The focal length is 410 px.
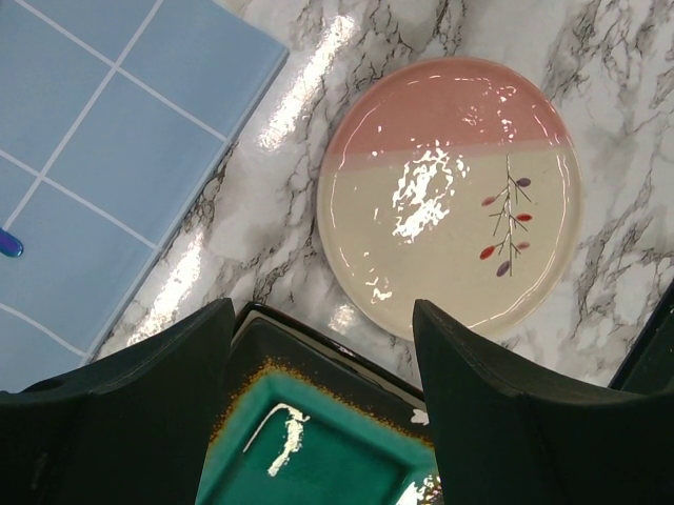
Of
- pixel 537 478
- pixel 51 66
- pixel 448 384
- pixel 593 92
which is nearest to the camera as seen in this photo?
pixel 537 478

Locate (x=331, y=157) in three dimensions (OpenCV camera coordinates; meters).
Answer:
(-0.006, -0.068, 0.279)

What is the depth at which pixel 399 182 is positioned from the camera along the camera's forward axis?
295 mm

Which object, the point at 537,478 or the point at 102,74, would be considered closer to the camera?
the point at 537,478

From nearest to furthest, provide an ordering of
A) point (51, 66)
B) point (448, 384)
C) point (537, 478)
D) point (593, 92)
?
point (537, 478)
point (448, 384)
point (51, 66)
point (593, 92)

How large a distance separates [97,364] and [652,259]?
0.426 meters

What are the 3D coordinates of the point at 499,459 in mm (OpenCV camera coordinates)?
(28, 36, 72)

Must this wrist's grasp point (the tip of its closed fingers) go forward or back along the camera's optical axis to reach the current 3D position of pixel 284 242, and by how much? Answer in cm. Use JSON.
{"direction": "forward", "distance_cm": 14.0}

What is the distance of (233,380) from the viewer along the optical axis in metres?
0.265

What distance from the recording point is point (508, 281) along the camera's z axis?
1.054 ft

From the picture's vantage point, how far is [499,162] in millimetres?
310

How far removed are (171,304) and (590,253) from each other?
0.334m

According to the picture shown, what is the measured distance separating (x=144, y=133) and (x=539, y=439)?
0.274m

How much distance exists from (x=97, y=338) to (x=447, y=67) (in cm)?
29.9

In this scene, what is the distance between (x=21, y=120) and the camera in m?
0.246

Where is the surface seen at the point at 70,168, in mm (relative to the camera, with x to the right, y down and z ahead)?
(-168, -55, 254)

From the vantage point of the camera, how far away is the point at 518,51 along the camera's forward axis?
1.023 feet

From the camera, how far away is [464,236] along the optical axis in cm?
31.0

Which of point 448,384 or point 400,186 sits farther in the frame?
point 400,186

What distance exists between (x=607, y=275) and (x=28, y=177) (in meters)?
0.437

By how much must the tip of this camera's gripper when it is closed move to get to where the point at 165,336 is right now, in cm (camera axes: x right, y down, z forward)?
(-3.9, 0.2, -4.2)

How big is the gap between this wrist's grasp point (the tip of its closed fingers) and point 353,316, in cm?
16.0

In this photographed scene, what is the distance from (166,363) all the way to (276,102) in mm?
225

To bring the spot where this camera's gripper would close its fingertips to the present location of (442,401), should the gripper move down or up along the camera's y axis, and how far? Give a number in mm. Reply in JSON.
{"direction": "down", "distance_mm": 20}

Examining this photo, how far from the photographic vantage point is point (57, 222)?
0.256 metres

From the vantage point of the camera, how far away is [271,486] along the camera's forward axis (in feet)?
0.936
